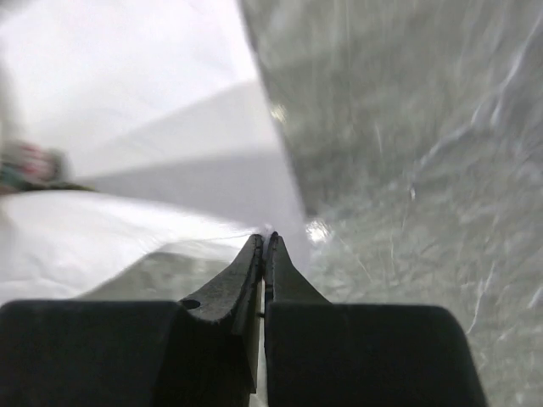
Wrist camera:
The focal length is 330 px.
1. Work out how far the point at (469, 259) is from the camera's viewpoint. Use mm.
~317 millimeters
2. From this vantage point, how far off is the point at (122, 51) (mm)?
~339 millimeters
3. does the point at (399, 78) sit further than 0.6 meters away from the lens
no
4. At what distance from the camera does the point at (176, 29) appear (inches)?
~12.6 inches
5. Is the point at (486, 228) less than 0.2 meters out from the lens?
no
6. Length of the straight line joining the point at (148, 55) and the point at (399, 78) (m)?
~0.244 meters
